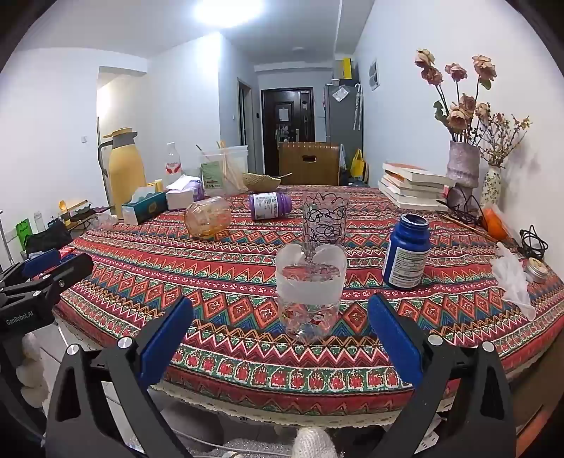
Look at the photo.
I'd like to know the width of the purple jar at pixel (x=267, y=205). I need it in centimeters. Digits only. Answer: 6.0
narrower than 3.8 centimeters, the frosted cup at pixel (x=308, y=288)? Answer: No.
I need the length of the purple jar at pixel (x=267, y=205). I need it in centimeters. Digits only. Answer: 9.9
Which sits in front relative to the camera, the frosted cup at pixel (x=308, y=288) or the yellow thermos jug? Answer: frosted cup
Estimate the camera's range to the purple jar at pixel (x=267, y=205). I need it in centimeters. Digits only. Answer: 50.0
